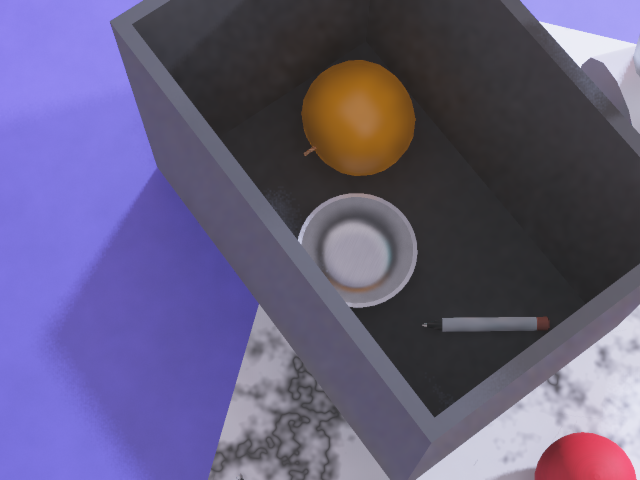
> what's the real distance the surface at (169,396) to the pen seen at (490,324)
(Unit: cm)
23.4
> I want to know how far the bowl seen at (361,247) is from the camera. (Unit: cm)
84.5
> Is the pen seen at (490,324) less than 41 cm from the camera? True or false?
False.
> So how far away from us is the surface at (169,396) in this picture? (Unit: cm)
81.6
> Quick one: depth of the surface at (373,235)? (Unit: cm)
84.9
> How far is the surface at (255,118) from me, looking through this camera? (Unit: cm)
88.2
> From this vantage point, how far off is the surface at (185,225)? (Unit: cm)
85.7
